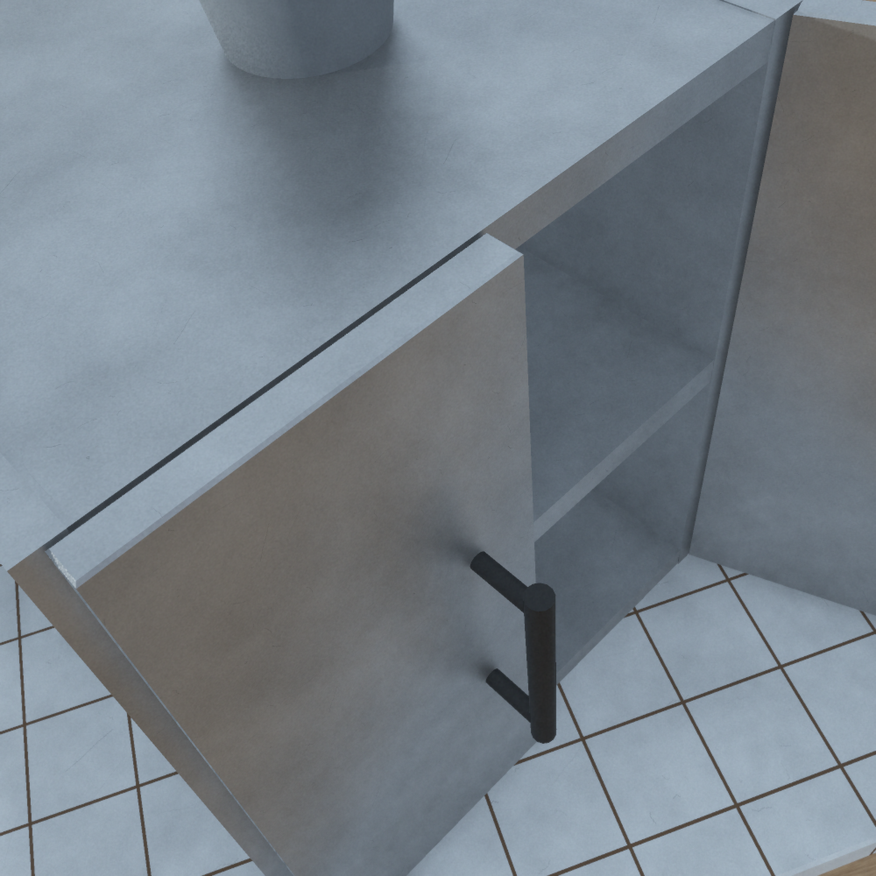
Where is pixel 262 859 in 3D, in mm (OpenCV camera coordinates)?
(-71, 170, 396)

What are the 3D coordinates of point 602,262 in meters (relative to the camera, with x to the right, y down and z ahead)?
(0.079, -0.084, 0.472)

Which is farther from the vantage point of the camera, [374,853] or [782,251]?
[374,853]

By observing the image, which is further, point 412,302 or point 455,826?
point 455,826

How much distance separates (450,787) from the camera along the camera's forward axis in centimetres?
47.0

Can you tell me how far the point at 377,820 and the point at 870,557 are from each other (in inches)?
11.47

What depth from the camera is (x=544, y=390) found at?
1.485ft

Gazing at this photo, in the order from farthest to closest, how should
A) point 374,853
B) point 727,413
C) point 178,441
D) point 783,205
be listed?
point 727,413 → point 374,853 → point 783,205 → point 178,441

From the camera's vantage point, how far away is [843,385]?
44.0cm

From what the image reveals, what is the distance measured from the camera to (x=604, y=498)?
611 millimetres

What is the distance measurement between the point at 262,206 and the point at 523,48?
4.30 inches

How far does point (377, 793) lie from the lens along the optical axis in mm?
406

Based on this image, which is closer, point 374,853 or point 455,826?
point 374,853

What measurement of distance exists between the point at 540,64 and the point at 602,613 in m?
0.332

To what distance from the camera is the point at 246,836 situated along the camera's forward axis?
374 millimetres

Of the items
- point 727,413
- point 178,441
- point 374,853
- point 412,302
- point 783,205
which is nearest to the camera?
point 178,441

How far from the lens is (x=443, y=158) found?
0.296 meters

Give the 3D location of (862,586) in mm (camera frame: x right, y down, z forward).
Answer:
(234, 82, 543)

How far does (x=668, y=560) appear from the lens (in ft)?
1.899

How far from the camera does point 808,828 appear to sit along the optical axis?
494 mm

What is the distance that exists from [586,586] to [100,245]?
370mm

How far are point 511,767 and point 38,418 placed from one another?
0.359 metres

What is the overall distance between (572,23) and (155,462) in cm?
21.3
